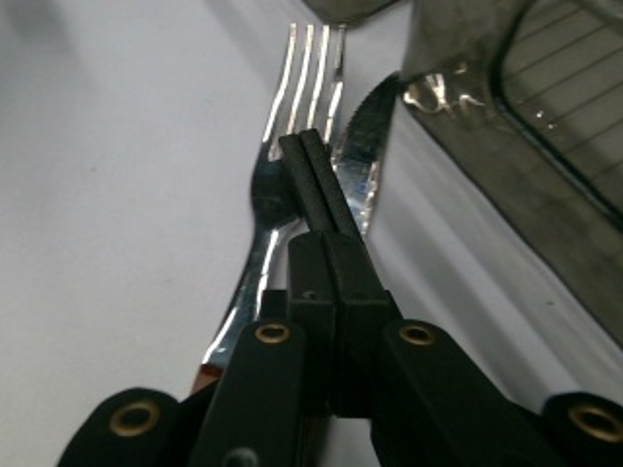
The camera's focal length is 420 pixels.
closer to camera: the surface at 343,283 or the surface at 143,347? The surface at 343,283.
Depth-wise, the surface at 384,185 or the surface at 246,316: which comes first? The surface at 246,316.
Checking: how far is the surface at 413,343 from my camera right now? Approx. 6.7 cm.
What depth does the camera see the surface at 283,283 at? Approx. 10.7 cm.
